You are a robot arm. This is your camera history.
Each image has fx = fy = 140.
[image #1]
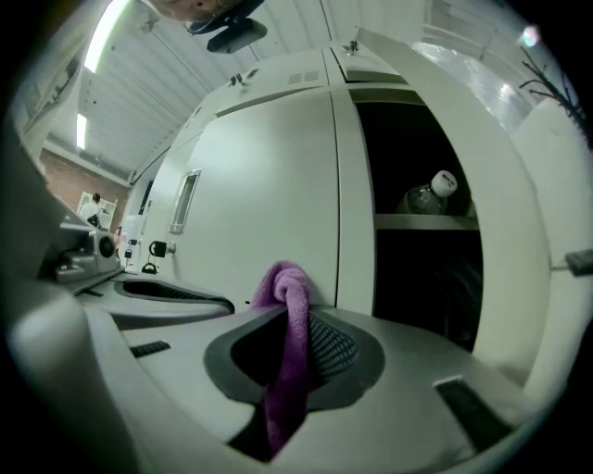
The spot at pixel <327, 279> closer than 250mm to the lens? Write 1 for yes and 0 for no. 1
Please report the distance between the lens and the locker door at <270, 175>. Approx. 152mm.
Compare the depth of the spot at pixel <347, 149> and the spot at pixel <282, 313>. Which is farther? The spot at pixel <347, 149>.
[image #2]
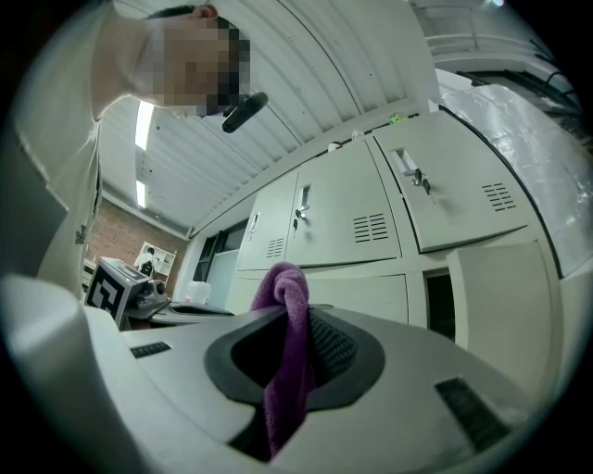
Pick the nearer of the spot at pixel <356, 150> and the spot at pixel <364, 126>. The spot at pixel <356, 150>.
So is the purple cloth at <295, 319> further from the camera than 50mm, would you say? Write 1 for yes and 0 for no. 1
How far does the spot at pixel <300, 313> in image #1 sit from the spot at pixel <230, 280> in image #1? Approx. 83mm.
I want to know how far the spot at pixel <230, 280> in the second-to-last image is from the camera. Approx. 133mm.
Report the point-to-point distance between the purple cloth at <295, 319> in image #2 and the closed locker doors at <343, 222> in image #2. Approx. 267mm.
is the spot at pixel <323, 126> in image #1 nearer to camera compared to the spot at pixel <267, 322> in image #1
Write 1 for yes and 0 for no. 0
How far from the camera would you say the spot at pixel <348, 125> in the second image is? Approx. 1111mm.
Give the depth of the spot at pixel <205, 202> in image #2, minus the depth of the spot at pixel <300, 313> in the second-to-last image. 2521mm.
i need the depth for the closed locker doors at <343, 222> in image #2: Approx. 317mm.
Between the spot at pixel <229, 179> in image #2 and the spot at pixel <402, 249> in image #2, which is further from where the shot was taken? The spot at pixel <229, 179> in image #2.
